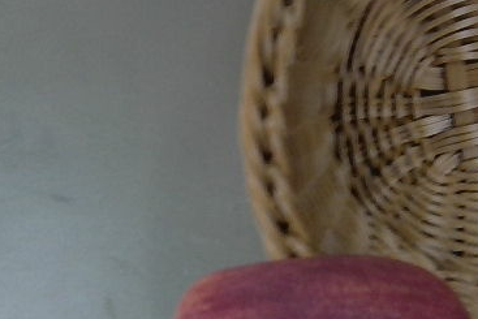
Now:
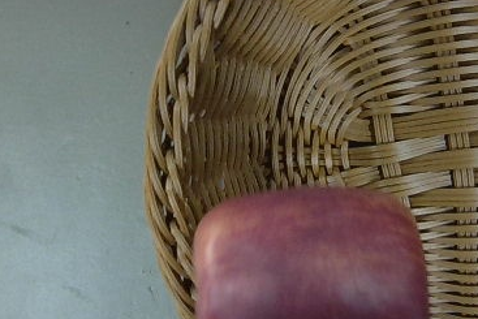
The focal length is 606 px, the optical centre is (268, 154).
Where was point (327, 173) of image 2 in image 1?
[398, 123]
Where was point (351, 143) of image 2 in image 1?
[422, 92]
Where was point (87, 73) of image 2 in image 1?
[141, 26]
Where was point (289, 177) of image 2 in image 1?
[359, 129]
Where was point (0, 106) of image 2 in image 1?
[43, 62]
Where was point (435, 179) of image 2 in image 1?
out of view
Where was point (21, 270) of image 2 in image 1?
[61, 241]
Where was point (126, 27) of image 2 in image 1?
out of view
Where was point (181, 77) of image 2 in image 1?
[285, 5]
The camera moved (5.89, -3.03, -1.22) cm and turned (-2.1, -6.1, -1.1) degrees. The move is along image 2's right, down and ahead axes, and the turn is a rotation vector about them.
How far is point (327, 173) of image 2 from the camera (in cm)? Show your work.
Match in image 1: (398, 123)
Lens distortion: small
Without the rotation = (398, 123) rotated by (2.1, 6.1, 1.1) degrees = (469, 103)
Parallax in x = 469 - 327 = 142 px
Pixels from centre = 469 - 268 = 201 px
Depth = (focal length * move right - pixels from centre * move ahead) / parallax = (606 * 5.89 - 201 * (-1.22)) / 142 = (3569.34 - (-245.22)) / 142 = 3814.56 / 142 = 26.9 cm
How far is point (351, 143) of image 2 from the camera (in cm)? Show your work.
Match in image 1: (422, 92)
Lens distortion: small
Without the rotation = (422, 92) rotated by (2.1, 6.1, 1.1) degrees = (495, 71)
Parallax in x = 495 - 351 = 144 px
Pixels from centre = 495 - 268 = 227 px
Depth = (focal length * move right - pixels from centre * move ahead) / parallax = (606 * 5.89 - 227 * (-1.22)) / 144 = (3569.34 - (-276.94)) / 144 = 3846.28 / 144 = 26.7 cm
